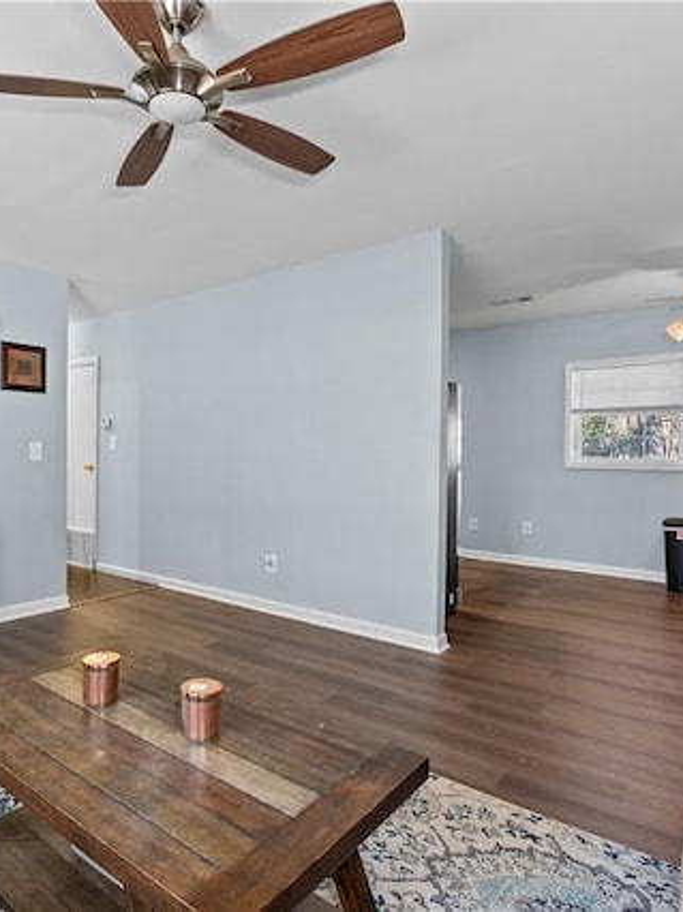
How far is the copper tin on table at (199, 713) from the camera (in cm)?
157.0
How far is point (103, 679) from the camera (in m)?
1.756
